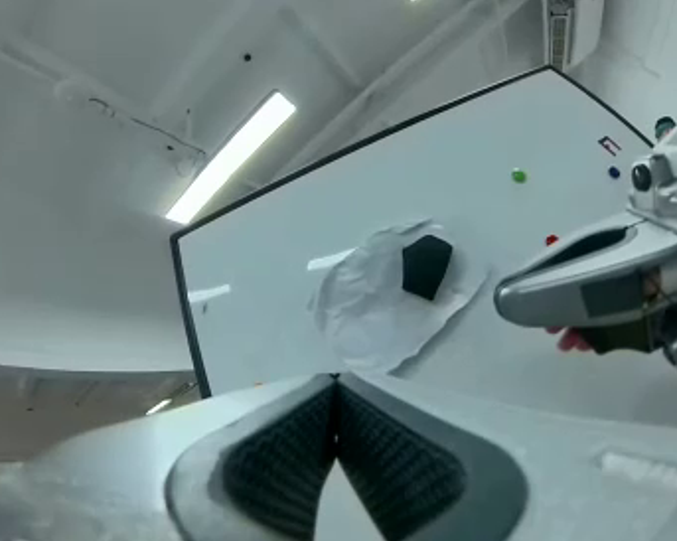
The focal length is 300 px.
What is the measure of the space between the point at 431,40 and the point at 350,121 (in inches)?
45.84

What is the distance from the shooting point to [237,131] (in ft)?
5.43

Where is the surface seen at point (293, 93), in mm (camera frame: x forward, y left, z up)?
(2424, 416, 1633)

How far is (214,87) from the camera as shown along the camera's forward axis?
2.06 meters

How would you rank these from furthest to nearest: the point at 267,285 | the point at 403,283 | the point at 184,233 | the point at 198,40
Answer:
the point at 198,40 > the point at 184,233 > the point at 267,285 > the point at 403,283

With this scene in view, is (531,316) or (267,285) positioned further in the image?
(267,285)

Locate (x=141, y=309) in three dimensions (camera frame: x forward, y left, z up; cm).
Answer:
(316.7, 232.7, -52.8)

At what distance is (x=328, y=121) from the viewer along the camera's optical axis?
2853mm

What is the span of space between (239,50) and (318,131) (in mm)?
1205

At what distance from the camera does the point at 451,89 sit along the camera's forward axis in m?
2.94

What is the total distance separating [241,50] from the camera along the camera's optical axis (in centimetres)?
189.8

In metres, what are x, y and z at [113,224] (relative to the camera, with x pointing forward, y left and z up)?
(2.578, 2.316, 0.405)

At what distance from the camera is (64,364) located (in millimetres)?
2034

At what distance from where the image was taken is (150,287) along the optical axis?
3320 millimetres

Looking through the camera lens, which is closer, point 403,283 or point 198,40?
point 403,283

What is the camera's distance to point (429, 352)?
475 mm

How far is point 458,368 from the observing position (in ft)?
1.50

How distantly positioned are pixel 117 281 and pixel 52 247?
87.0cm

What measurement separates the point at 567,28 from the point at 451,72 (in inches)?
54.74

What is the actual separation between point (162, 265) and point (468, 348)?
376.4 cm

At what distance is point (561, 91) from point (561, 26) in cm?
296.5

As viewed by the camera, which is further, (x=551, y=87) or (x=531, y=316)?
(x=551, y=87)

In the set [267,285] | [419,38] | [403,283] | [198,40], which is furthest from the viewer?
[419,38]
